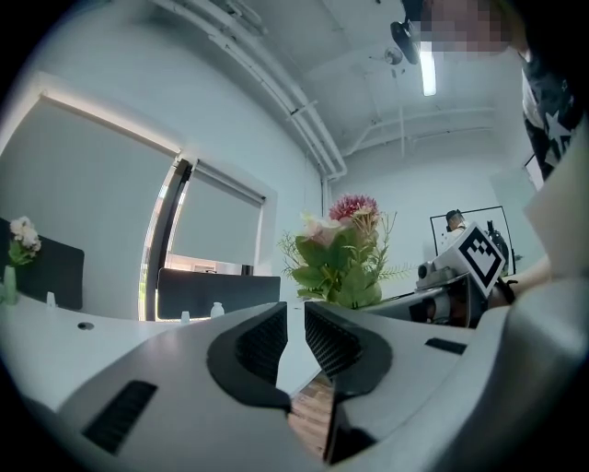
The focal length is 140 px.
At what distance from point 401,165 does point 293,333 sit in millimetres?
2796

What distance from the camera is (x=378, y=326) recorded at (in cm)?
6.3

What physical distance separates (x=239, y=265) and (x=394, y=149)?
3070 millimetres

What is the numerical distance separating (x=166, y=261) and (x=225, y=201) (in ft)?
1.994

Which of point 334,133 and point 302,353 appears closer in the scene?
point 302,353

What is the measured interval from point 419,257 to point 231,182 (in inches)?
94.89

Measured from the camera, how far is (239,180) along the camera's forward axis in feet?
3.507

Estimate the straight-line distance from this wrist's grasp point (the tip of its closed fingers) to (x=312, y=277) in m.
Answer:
0.035

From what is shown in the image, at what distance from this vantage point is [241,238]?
3.632 ft

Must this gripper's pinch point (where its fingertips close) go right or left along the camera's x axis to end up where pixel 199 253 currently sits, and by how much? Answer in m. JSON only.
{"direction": "left", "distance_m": 0.637}

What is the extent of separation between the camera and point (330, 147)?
173.7 centimetres

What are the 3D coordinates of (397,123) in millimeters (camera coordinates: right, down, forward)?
(1816, -2008, 1724)

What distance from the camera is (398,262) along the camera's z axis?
1679 mm

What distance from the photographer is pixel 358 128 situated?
2.012 meters

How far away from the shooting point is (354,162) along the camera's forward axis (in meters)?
2.360

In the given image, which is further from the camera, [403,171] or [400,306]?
[403,171]

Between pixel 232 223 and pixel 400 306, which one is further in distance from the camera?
pixel 232 223

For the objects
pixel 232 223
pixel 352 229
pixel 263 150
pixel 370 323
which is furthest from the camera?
pixel 263 150

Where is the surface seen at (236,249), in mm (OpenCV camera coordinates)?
(-461, 107, 1058)

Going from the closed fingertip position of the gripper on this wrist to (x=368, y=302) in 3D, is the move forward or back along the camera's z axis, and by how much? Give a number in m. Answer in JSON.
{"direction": "forward", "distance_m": 0.021}

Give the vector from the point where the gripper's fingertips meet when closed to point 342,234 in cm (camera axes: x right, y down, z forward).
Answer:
(4.1, -5.5, 2.9)

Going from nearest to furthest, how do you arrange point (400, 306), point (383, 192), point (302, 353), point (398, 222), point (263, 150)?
1. point (400, 306)
2. point (302, 353)
3. point (263, 150)
4. point (398, 222)
5. point (383, 192)

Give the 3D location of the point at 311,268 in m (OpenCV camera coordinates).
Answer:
(0.018, 0.035, 0.144)

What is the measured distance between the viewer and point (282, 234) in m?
1.245

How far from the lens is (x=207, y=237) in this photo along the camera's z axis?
0.870 meters

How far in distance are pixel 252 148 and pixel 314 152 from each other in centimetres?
111.6

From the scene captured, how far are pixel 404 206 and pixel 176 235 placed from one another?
2645 millimetres
